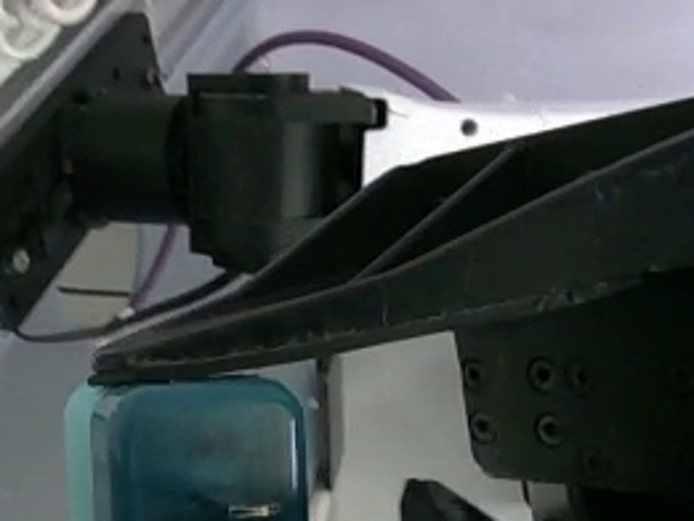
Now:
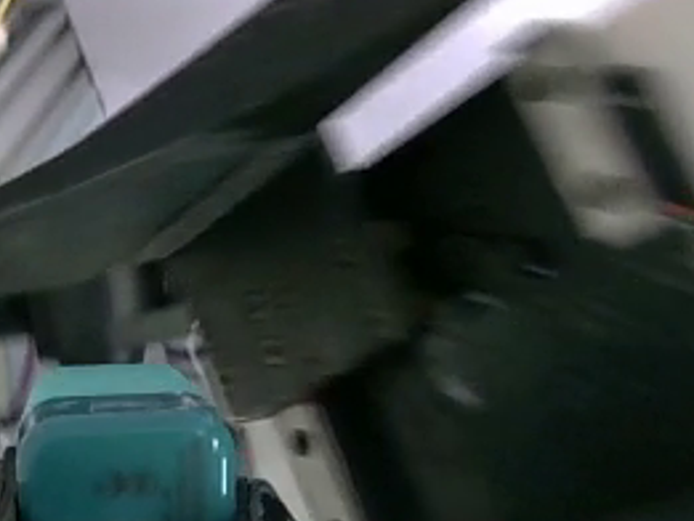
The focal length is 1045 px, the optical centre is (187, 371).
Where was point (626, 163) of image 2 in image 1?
out of view
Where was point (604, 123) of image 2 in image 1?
out of view
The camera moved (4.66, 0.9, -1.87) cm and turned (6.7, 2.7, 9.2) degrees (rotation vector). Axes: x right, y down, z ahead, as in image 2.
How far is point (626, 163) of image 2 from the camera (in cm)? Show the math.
In image 1: out of view, so can't triangulate
Depth by eye ~ 16.6 cm
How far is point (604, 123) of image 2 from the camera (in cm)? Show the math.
In image 1: out of view, so can't triangulate
Depth by eye ~ 16.8 cm
